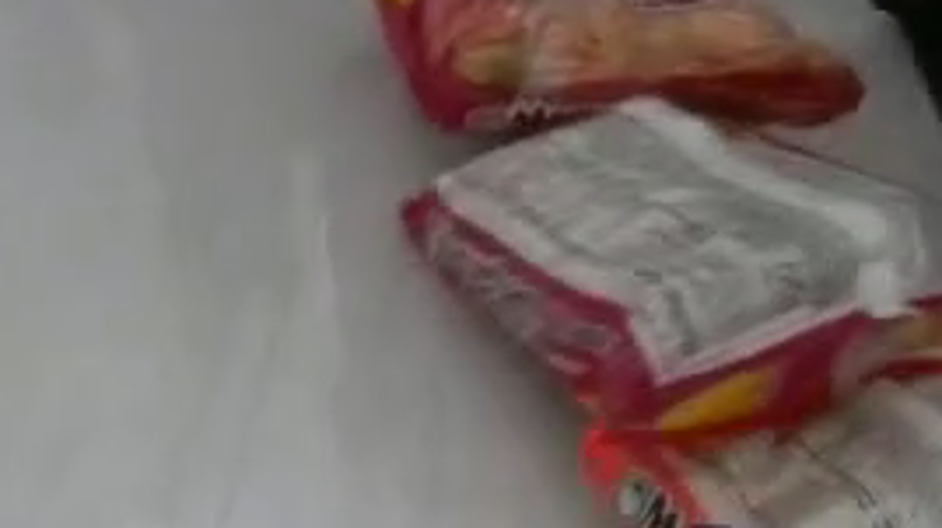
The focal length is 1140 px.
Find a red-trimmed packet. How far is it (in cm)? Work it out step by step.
Pixel: (548, 22)
Edges: (388, 34), (790, 25)
Size in pixels = sqrt((790 - 388)^2 + (34 - 25)^2) = 402 px
Actual size: about 12.4 cm
Distance from the camera = focal length * actual size / size in pixels = 1140 * 12.4 / 402 = 35.2 cm
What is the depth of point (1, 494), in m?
0.269
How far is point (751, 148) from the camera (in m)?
0.293
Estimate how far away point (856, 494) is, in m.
0.238
